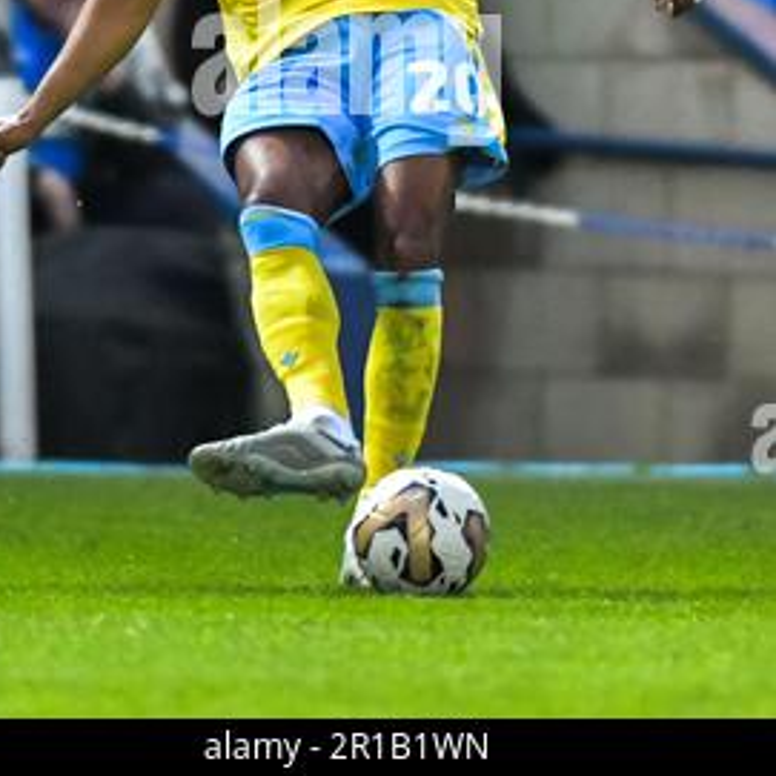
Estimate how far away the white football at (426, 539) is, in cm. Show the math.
Opposite edges: (345, 536), (490, 536)
Physical size: about 29.5 cm
Size in the image = 490 - 345 = 145 px
Focal length: about 4320 px
Depth = focal length * physical size / size in the image = 4320 * 29.5 / 145 = 878.9 cm
